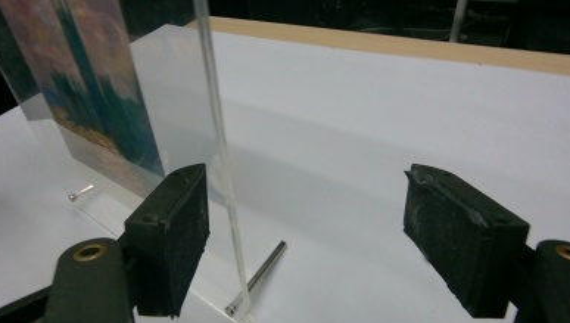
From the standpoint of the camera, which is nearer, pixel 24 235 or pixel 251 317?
pixel 251 317

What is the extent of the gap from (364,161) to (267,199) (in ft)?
0.34

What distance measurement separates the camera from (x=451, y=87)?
0.37m

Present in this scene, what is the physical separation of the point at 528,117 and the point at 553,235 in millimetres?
140

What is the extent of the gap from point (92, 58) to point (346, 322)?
22.2cm

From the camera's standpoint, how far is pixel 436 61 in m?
0.41

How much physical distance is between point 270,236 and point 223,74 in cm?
30.3

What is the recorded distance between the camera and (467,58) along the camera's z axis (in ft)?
1.49

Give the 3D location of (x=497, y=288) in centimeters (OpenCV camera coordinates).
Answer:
(4.9, 2.9, 7.4)

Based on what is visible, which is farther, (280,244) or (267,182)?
(267,182)

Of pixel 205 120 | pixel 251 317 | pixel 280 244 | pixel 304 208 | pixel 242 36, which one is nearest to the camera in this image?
pixel 205 120

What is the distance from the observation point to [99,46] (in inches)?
6.22

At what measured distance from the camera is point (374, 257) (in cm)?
24.4

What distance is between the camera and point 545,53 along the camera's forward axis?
0.43 metres

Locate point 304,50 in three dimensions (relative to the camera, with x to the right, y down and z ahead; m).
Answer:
(0.029, -0.171, 0.499)

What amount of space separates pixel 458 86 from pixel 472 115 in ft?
0.18

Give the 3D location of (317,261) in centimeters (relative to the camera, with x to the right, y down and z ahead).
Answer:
(2.5, 7.8, 24.8)

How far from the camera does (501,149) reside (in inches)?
11.80

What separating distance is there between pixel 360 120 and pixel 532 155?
6.33 inches

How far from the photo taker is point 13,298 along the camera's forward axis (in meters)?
0.26

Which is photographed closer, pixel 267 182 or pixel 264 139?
pixel 267 182

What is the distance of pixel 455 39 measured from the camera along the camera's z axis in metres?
1.55

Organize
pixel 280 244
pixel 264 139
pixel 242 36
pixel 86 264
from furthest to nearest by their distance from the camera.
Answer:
pixel 242 36 > pixel 264 139 > pixel 280 244 > pixel 86 264
